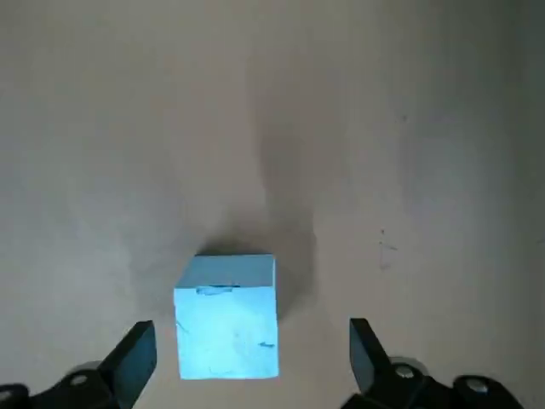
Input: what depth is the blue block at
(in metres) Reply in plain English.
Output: Roughly 0.174 m.
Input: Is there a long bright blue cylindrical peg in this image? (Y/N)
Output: N
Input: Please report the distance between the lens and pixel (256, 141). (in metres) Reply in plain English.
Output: It's 0.226 m away.
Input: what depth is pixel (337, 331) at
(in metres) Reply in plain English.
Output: The camera is 0.252 m from pixel (337, 331).
